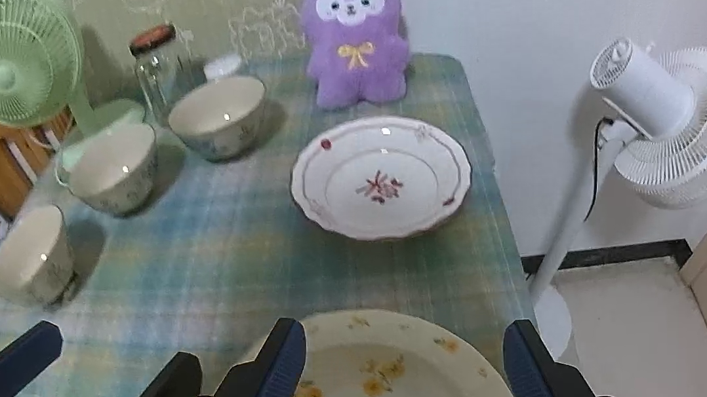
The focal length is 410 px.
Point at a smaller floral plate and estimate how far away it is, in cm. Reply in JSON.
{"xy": [385, 175], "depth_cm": 42.6}
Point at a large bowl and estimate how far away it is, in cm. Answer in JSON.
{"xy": [105, 190], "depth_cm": 34.2}
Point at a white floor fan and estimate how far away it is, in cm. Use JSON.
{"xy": [681, 137], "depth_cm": 49.5}
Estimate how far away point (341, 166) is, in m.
0.435
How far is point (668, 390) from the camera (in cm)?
91.6
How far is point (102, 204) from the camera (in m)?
0.357
